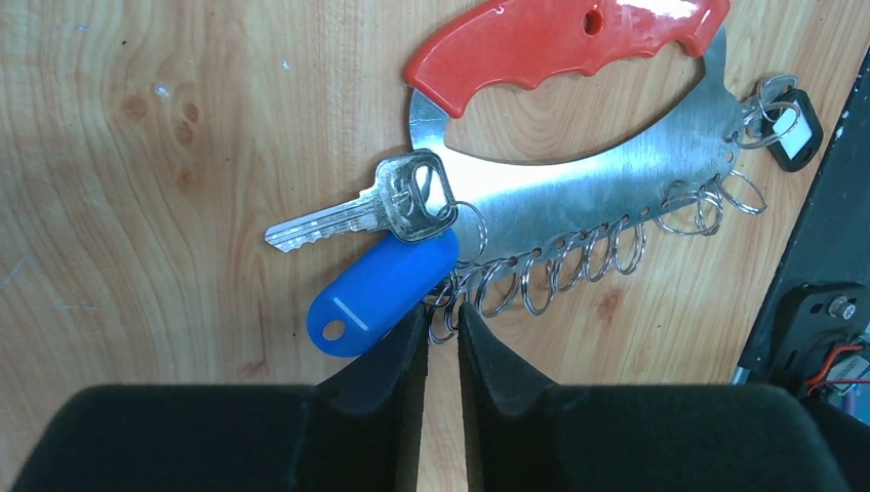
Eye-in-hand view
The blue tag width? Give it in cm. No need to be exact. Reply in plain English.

Approximately 2 cm.

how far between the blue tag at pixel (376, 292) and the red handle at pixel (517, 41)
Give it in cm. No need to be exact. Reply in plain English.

My estimate is 8 cm.

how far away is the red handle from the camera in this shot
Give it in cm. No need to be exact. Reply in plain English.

Looks like 13 cm.

